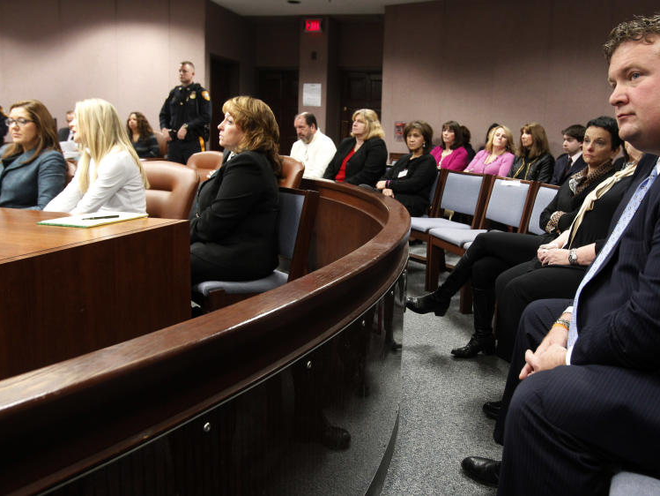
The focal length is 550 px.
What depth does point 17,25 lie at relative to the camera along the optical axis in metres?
9.71

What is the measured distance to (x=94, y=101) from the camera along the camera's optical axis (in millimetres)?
2942

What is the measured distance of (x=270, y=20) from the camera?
406 inches

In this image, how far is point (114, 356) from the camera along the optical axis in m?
0.59

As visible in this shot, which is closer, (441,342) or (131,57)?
(441,342)

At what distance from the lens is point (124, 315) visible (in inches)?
80.1

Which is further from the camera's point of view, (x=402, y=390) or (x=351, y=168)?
(x=351, y=168)

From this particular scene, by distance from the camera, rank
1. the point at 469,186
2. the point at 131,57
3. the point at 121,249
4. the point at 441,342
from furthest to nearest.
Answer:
the point at 131,57 > the point at 469,186 > the point at 441,342 > the point at 121,249

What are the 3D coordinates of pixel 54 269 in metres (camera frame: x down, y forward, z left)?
(0.06, 1.71, 0.83)

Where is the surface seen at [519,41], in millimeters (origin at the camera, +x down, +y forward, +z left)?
(-2976, 7812, -2740)

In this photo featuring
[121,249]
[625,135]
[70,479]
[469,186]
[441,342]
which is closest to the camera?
[70,479]

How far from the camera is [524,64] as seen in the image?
7811mm

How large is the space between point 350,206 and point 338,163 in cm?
267

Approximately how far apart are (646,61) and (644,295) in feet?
1.72

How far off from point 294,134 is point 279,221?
849cm

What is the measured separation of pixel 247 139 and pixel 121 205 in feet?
2.55

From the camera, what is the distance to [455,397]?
7.39ft

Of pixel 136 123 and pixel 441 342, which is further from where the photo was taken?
pixel 136 123

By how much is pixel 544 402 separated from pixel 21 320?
1414 millimetres

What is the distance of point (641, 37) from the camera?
46.7 inches

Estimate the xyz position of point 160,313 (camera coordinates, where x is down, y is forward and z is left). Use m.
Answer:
(0.26, 2.21, 0.66)

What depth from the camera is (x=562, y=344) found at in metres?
1.38

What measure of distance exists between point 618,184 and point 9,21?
34.9ft
